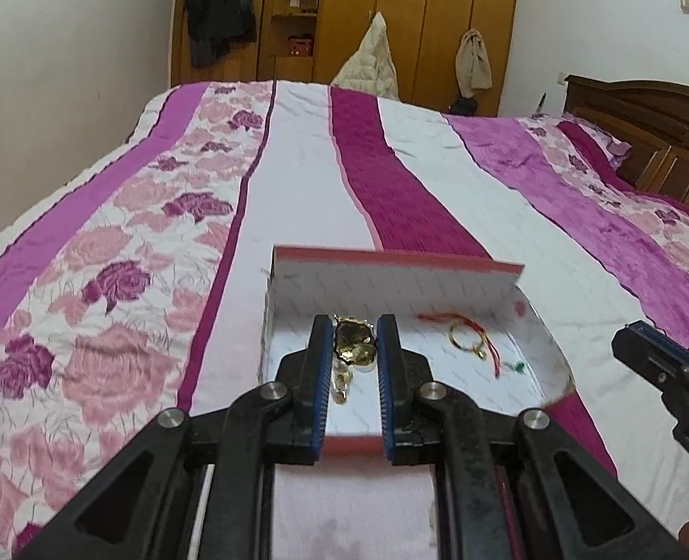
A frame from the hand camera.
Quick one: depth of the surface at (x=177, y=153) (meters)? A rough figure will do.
Approximately 0.72 meters.
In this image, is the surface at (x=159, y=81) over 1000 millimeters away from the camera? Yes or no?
Yes
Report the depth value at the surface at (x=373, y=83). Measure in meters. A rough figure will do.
Estimated at 2.10 meters.
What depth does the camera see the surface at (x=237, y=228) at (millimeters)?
Maybe 465 millimeters.
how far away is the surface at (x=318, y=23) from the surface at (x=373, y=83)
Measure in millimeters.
Around 640 millimeters.
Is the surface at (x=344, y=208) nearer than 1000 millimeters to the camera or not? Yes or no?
Yes
